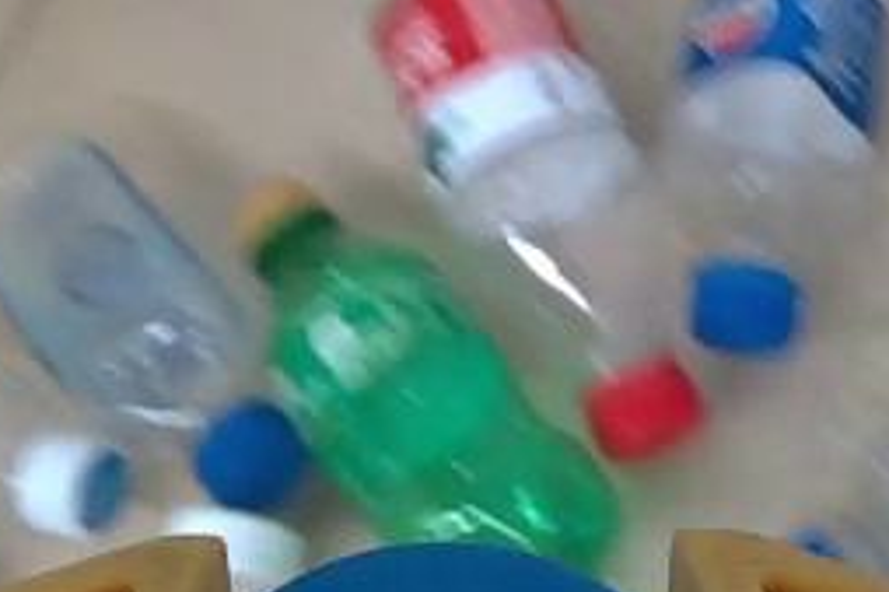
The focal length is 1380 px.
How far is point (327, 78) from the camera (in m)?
0.520
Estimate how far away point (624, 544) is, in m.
0.387
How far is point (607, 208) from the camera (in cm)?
40.0
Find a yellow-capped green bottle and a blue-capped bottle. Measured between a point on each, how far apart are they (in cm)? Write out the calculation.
Yellow-capped green bottle: at (407, 404), depth ≈ 37.2 cm
Blue-capped bottle: at (768, 162), depth ≈ 38.3 cm
Offset across the image ≈ 11.9 cm
Depth offset = 38.3 - 37.2 = 1.1 cm
Distance = sqrt(offset across the image^2 + depth offset^2) = sqrt(11.9^2 + 1.1^2) = 12.0 cm
